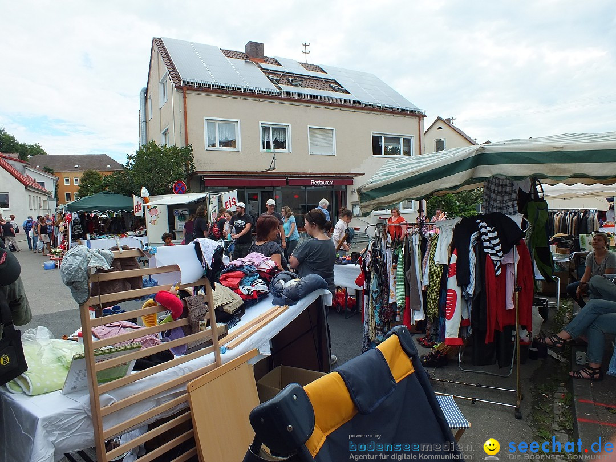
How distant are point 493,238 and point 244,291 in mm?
2274

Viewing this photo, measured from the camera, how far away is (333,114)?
17766 millimetres

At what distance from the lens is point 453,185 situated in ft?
10.5

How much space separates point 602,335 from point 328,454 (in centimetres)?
362

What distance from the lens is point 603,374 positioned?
141 inches

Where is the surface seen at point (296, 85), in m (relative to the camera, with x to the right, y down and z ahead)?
(-0.54, -7.09, 18.25)

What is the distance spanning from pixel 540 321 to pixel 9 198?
38.0m

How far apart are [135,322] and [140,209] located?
10060mm

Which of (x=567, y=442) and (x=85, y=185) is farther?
(x=85, y=185)

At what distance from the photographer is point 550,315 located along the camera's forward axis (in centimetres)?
580

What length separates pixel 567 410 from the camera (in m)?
3.25

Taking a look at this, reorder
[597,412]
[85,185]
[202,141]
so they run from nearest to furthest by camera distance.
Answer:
[597,412] < [202,141] < [85,185]

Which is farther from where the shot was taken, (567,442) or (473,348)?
(473,348)

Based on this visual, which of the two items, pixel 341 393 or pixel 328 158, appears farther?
pixel 328 158

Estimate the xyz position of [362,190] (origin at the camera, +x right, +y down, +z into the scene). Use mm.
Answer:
(558, -418, 3826)

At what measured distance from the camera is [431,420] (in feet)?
4.90

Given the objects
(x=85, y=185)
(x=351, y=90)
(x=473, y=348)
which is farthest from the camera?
(x=85, y=185)

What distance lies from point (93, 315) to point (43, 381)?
6.66 feet

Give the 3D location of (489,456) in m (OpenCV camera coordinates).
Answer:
(1.30, 1.61, 2.66)

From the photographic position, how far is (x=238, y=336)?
2.65m

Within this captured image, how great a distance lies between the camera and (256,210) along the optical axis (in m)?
16.0

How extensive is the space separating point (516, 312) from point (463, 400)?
97 cm

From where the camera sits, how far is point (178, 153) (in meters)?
14.3
